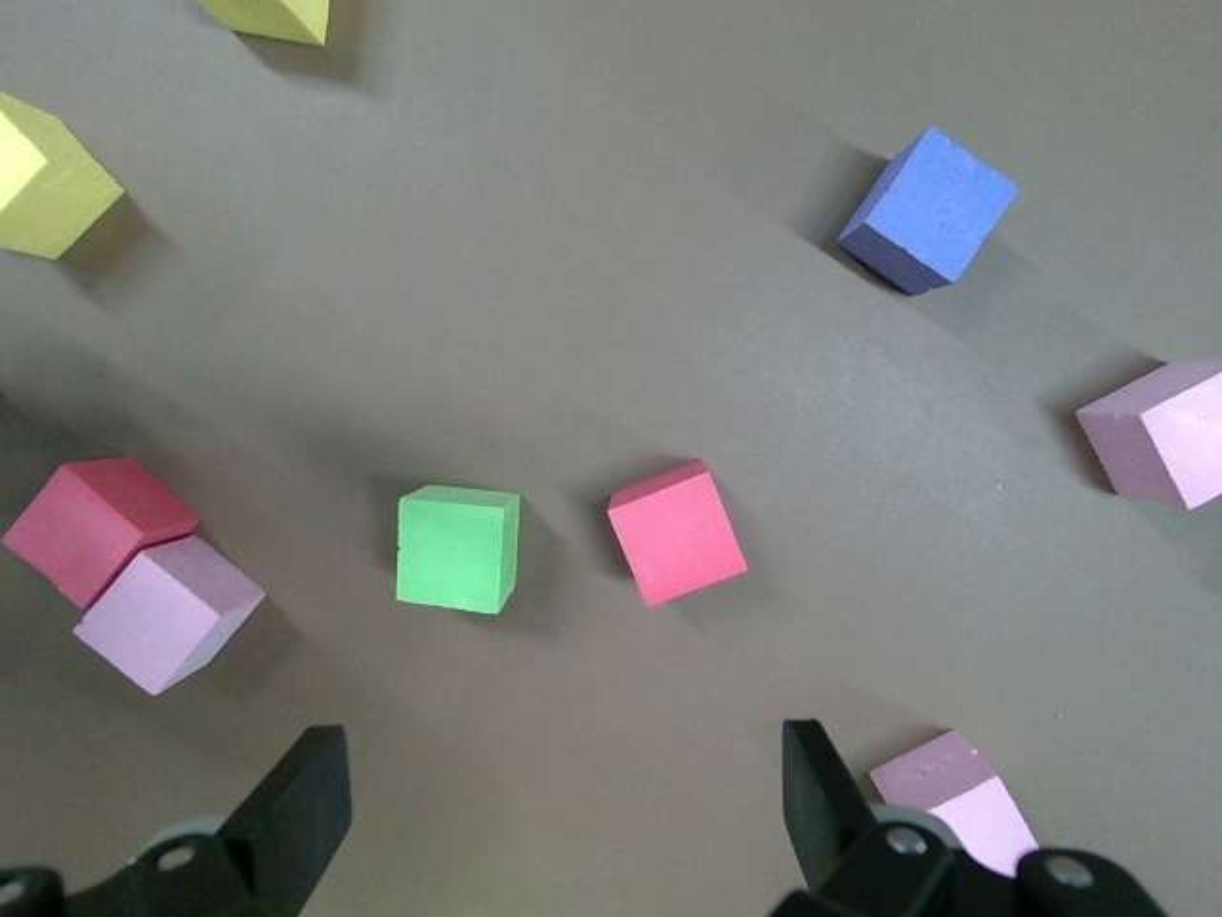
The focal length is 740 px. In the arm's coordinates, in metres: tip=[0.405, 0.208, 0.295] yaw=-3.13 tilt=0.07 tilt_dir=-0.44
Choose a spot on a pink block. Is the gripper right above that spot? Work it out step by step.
Pink block: pixel (669, 520)
Where the gripper would land: (618, 532)
Gap right in the image ≈ 0.028 m
Gap up in the image ≈ 0.007 m
Image right, in the arm's axes = (cos(yaw), sin(yaw)) = (cos(-3.13), sin(-3.13)) = (-1.000, -0.012)
Image up, in the arm's axes = (-sin(yaw), cos(yaw)) = (0.012, -1.000)
Move = gap right · image right + gap up · image up = 0.028 · (-1.000, -0.012) + 0.007 · (0.012, -1.000) = (-0.028, -0.007) m
New position = tip + move = (0.405, 0.208) + (-0.028, -0.007) = (0.377, 0.201) m
Distance to move = √((-0.028)² + (-0.007)²) = 0.029 m
Lined up (within 0.02 m)? 0.029 ≥ 0.02, so no
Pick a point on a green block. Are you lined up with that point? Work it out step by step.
Green block: pixel (455, 530)
Where the gripper would land: (618, 532)
Gap right in the image ≈ -0.090 m
Gap up in the image ≈ 0.002 m
Image right, in the arm's axes = (cos(yaw), sin(yaw)) = (cos(-3.13), sin(-3.13)) = (-1.000, -0.012)
Image up, in the arm's axes = (-sin(yaw), cos(yaw)) = (0.012, -1.000)
Move = gap right · image right + gap up · image up = -0.090 · (-1.000, -0.012) + 0.002 · (0.012, -1.000) = (0.090, -0.001) m
New position = tip + move = (0.405, 0.208) + (0.090, -0.001) = (0.495, 0.207) m
Distance to move = √(0.090² + (-0.001)²) = 0.090 m
Lined up (within 0.02 m)? 0.090 ≥ 0.02, so no
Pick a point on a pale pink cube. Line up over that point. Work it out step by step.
Pale pink cube: pixel (944, 778)
Where the gripper would land: (618, 532)
Gap right in the image ≈ 0.188 m
Gap up in the image ≈ -0.149 m
Image right, in the arm's axes = (cos(yaw), sin(yaw)) = (cos(-3.13), sin(-3.13)) = (-1.000, -0.012)
Image up, in the arm's axes = (-sin(yaw), cos(yaw)) = (0.012, -1.000)
Move = gap right · image right + gap up · image up = 0.188 · (-1.000, -0.012) + (-0.149) · (0.012, -1.000) = (-0.190, 0.147) m
New position = tip + move = (0.405, 0.208) + (-0.190, 0.147) = (0.215, 0.355) m
Distance to move = √((-0.190)² + 0.147²) = 0.240 m
Already lined up (within 0.02 m)? 0.240 ≥ 0.02, so no
